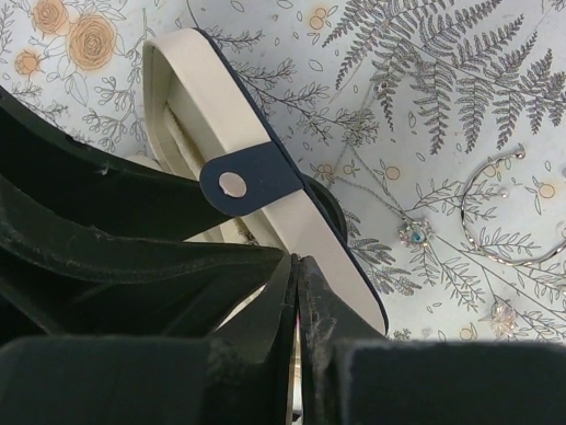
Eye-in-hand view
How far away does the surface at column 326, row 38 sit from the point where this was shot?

267 millimeters

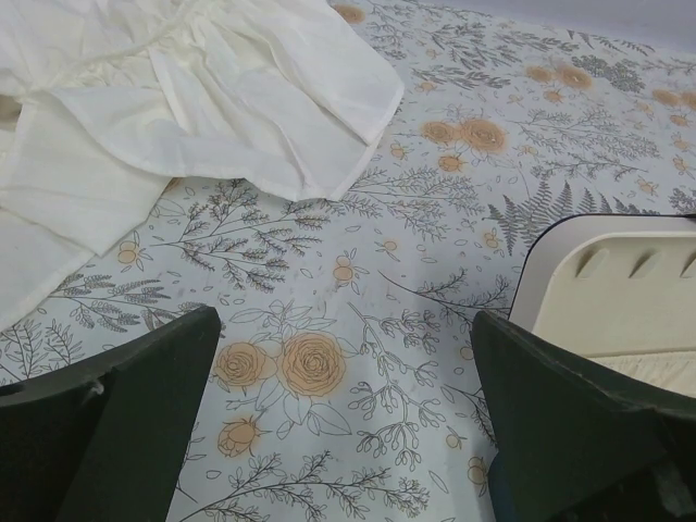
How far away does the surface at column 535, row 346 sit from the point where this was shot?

109 millimeters

